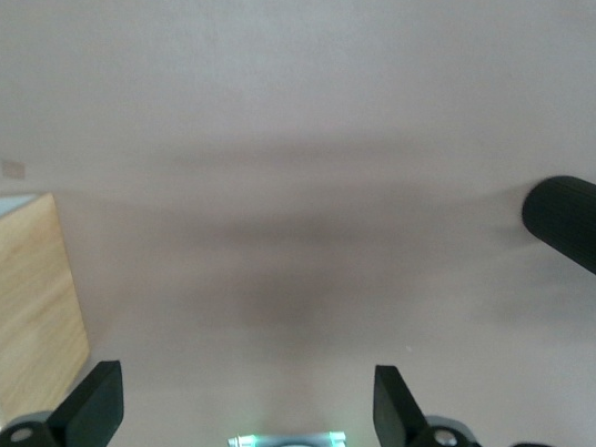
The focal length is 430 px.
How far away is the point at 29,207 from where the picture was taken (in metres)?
0.51

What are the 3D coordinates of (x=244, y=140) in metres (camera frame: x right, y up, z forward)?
(-0.069, 0.108, 0.553)

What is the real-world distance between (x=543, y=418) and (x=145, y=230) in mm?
713

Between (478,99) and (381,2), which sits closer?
(381,2)

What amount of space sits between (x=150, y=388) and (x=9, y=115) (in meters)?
0.45

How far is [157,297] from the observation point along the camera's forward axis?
0.62 m

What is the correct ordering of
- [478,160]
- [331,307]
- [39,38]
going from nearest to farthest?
[39,38] < [478,160] < [331,307]

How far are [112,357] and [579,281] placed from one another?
714mm

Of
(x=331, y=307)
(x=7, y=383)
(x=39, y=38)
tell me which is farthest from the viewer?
(x=331, y=307)

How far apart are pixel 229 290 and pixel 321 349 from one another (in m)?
0.17

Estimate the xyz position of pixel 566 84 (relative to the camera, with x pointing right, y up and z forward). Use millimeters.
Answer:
(342, 177, 554)

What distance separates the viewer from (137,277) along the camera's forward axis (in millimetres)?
608

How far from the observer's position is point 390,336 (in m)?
0.66

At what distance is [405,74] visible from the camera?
0.54m

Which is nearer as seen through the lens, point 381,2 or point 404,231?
point 381,2

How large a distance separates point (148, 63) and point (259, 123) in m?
0.15

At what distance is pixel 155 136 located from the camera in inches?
21.43

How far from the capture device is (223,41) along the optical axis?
512 millimetres

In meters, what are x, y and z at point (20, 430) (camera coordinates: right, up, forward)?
(-0.090, -0.067, 0.135)

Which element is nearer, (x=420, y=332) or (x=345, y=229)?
(x=345, y=229)

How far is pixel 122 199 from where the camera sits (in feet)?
1.87

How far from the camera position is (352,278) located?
62.8 cm

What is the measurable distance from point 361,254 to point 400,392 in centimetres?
49.1
